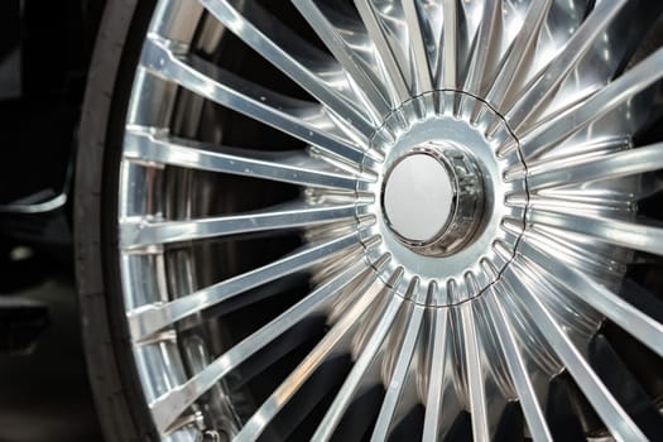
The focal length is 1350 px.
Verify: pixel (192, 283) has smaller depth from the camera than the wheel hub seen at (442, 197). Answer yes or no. No
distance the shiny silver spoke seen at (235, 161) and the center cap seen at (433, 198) The center cap seen at (433, 198) lies at a distance from the shiny silver spoke seen at (235, 161) of about 17.8 centimeters.
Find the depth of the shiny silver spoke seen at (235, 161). The shiny silver spoke seen at (235, 161) lies at roughly 97.5 centimeters from the camera.
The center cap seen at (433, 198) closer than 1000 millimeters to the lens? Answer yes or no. Yes
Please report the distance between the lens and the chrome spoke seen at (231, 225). In camera coordinates, the chrome spoke seen at (231, 225) has a depth of 97.5 centimeters.
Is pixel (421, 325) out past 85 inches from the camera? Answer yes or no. No
